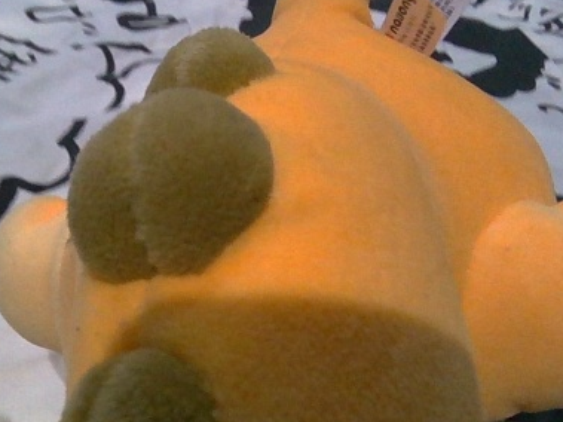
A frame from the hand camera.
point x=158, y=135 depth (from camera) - 0.056 m
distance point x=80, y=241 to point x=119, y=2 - 0.710 m
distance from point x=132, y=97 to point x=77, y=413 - 0.446 m
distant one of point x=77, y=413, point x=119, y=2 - point x=119, y=2
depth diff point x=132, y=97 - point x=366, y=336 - 0.415 m
